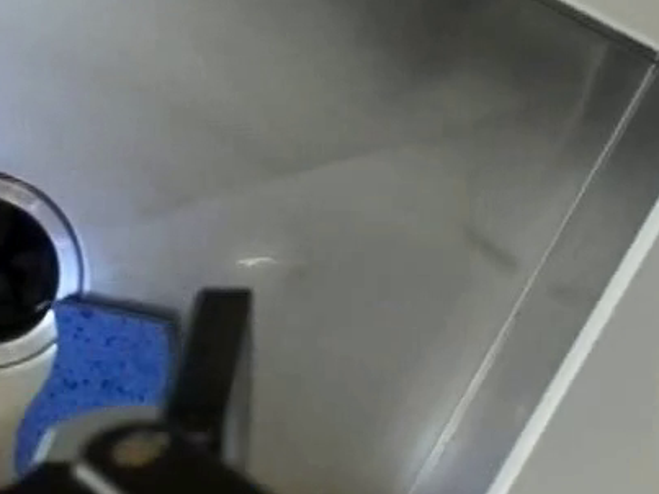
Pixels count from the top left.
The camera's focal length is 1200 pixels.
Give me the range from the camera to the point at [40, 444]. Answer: around 700 mm
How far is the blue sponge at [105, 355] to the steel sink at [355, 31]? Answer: around 232 mm
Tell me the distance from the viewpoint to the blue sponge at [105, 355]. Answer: around 690 mm
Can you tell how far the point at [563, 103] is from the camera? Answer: around 663 mm
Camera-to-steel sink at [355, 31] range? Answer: around 660 mm
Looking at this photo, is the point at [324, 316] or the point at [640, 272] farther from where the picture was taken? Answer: the point at [324, 316]
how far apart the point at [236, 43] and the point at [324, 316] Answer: around 165 mm
